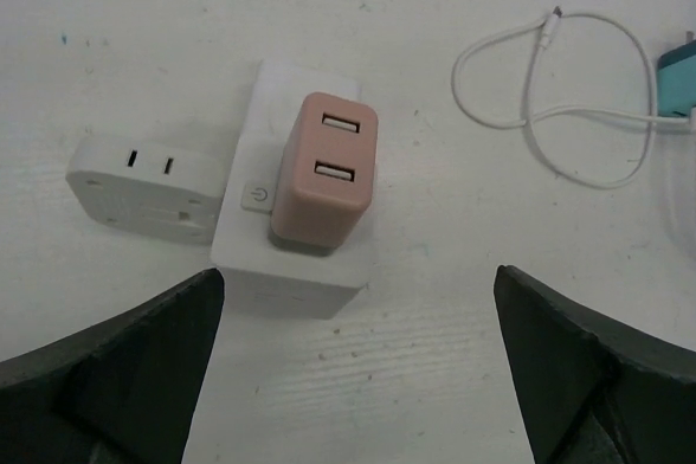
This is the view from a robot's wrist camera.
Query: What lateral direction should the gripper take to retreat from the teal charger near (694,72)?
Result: left
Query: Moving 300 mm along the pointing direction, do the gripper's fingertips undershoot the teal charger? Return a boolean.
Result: False
